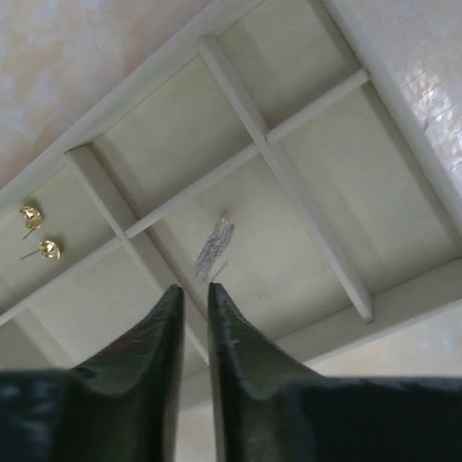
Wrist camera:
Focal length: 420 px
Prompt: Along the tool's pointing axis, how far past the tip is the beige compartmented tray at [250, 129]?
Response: Around 4 centimetres

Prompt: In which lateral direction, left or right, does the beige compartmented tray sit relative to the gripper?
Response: Right

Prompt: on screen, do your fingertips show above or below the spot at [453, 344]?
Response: Above

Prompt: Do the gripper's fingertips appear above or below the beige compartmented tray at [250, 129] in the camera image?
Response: Below

